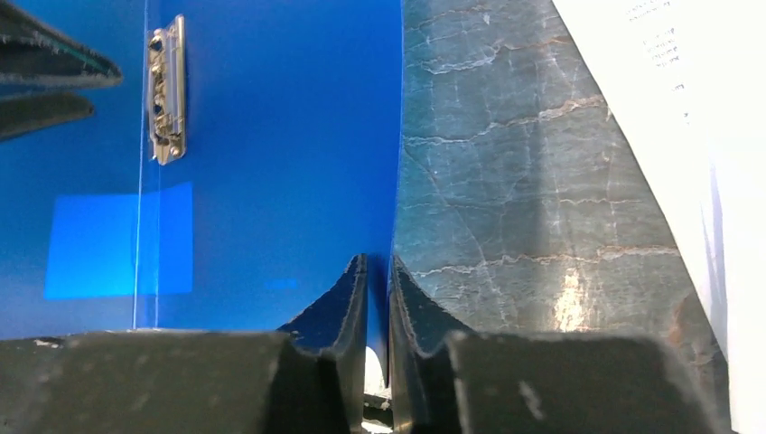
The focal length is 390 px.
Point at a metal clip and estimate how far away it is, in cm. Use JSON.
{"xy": [166, 99], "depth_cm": 26.9}
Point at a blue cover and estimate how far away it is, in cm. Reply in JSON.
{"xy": [200, 243], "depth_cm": 25.1}
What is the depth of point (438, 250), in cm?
20.1
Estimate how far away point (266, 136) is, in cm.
24.1
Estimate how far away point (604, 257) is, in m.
0.175
